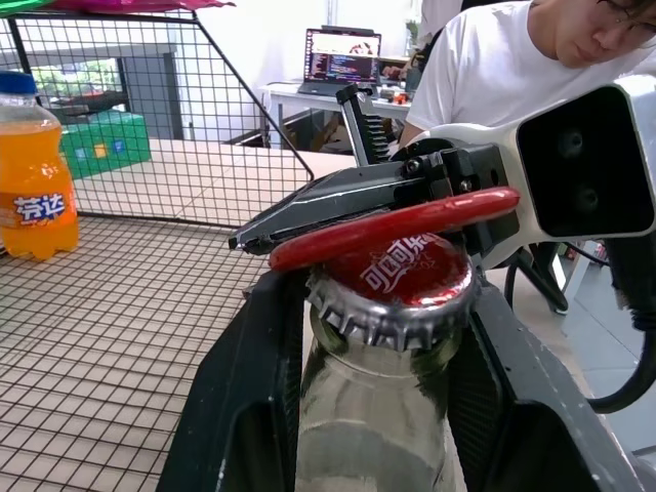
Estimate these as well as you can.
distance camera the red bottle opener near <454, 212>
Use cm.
7.3 cm
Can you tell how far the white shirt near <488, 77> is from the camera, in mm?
799 mm
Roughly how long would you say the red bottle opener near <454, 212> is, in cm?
4.8 cm
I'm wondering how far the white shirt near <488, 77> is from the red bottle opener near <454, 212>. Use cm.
84.8 cm
